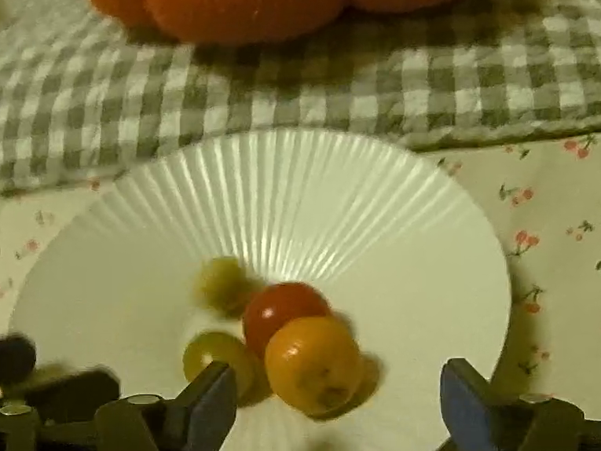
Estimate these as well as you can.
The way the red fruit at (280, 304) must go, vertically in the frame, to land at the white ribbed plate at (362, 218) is up.
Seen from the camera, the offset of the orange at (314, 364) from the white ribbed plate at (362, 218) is 1.9 centimetres left, 5.2 centimetres down and 7.3 centimetres back.
